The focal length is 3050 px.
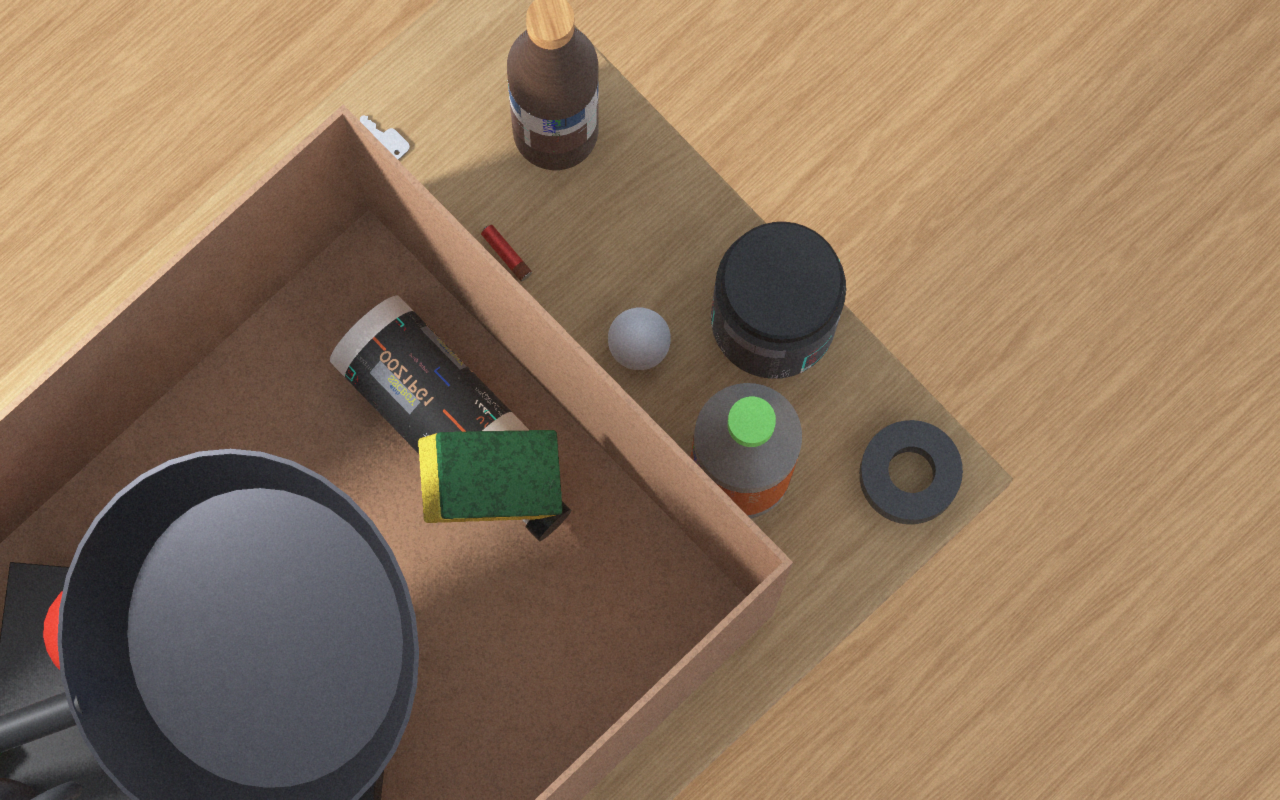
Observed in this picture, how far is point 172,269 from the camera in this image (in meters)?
1.88

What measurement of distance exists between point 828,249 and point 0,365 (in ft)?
4.15

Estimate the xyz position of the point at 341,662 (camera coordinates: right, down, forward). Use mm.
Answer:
(-183, 161, 1870)

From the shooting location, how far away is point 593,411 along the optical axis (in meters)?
1.99

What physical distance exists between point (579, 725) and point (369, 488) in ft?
0.71

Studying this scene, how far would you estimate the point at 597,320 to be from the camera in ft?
6.89

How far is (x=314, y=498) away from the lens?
1.86 meters

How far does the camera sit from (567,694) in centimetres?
204.1

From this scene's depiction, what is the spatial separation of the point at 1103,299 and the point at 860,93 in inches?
12.63

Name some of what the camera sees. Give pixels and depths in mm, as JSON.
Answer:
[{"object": "jar", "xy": [777, 300], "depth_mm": 1992}]

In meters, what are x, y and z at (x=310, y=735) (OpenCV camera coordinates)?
(-0.203, 0.207, 1.879)

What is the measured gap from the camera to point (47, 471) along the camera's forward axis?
6.601 feet

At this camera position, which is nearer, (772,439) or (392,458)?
(772,439)

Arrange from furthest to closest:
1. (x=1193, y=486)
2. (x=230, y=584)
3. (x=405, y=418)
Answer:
(x=1193, y=486)
(x=405, y=418)
(x=230, y=584)

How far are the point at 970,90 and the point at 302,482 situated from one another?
1.40 meters

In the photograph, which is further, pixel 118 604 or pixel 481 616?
pixel 481 616

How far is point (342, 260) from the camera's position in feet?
6.90

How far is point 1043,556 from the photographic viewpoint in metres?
2.98
